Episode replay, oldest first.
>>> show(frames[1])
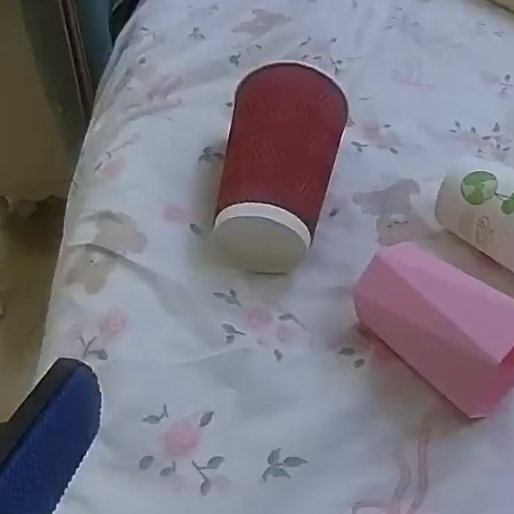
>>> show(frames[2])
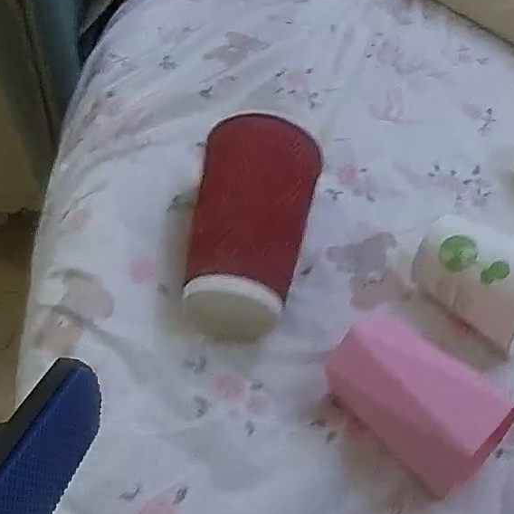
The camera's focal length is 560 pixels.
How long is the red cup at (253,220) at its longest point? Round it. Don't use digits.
Fourteen centimetres
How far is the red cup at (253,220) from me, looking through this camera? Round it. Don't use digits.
Thirty-three centimetres
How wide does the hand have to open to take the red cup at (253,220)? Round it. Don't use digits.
Seven centimetres
